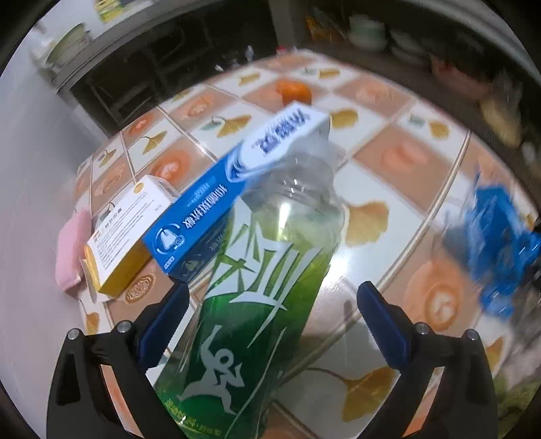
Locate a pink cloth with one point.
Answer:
(71, 250)

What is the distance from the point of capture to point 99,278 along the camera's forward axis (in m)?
0.14

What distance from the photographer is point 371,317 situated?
0.283 ft

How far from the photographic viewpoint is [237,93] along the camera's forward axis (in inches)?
10.79

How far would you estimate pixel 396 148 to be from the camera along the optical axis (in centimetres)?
18.1

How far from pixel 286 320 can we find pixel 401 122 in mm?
254

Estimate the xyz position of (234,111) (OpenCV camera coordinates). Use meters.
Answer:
(-0.050, -0.160, 0.252)

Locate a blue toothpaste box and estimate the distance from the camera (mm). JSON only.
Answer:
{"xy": [216, 203], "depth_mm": 147}

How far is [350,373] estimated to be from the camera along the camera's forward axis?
0.11 m

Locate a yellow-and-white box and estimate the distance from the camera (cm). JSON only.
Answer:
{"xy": [125, 233], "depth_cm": 15.5}

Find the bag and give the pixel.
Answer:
(500, 243)

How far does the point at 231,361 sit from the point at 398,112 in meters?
0.30

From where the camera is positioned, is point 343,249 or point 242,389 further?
point 343,249

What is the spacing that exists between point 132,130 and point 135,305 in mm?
332

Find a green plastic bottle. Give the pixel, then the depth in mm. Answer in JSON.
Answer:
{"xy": [257, 304], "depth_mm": 84}

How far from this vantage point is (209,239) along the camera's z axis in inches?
5.86

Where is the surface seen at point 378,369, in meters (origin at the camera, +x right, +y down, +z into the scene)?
(0.075, 0.099, 0.106)

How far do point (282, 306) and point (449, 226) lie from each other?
165 mm

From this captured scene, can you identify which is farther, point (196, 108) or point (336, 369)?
point (196, 108)

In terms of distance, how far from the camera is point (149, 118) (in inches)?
12.11

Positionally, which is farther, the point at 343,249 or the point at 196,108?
the point at 196,108

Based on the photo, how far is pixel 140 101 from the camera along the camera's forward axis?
3.125ft
